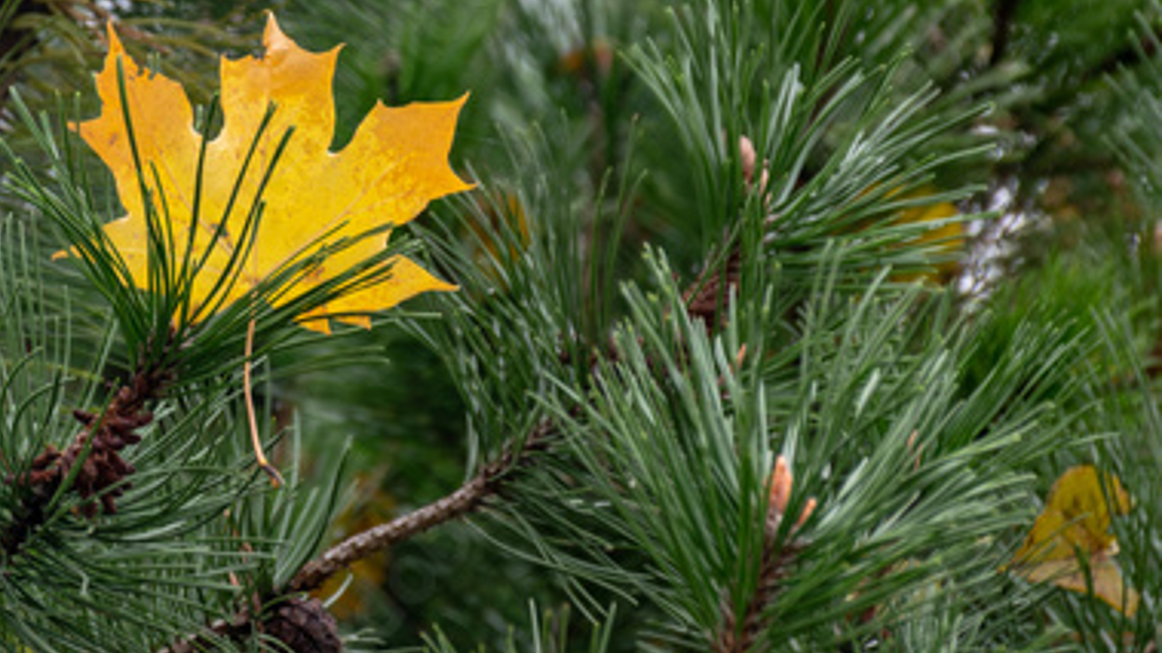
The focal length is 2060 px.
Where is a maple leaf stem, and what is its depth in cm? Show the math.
Location: (252, 409)
Edge pixels: (246, 323), (274, 485)
Size in the image = √((274 − 246)² + (485 − 323)²) = 164 px
True size ≈ 5.0 cm
Depth = focal length × true size / size in the image = 2060 × 5.0 / 164 = 62.8 cm
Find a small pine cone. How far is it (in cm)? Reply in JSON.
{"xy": [305, 648], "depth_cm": 72.0}
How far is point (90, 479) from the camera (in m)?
0.63
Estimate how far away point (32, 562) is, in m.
0.65
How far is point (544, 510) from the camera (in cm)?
75.1
